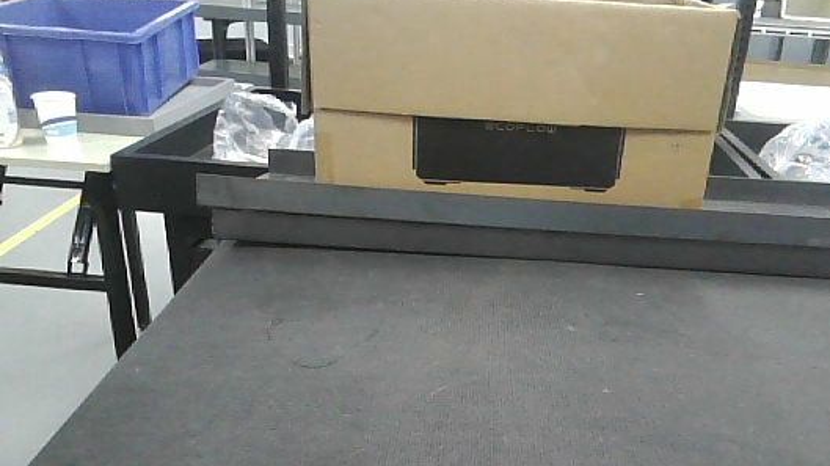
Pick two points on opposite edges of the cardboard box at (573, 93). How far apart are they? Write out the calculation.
Real span: about 44.8 cm
Edges: (311, 74), (721, 104)
Span in pixels = sqrt((721 - 311)^2 + (104 - 74)^2) = 411 px
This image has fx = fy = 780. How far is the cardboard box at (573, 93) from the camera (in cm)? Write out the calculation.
Depth = focal length * real span / span in pixels = 780 * 44.8 / 411 = 85.0 cm
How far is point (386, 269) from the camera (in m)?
0.87
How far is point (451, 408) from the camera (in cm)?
63.0
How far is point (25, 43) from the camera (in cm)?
132.8
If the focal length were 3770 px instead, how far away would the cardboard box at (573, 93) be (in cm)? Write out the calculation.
Depth = focal length * real span / span in pixels = 3770 * 44.8 / 411 = 410.9 cm
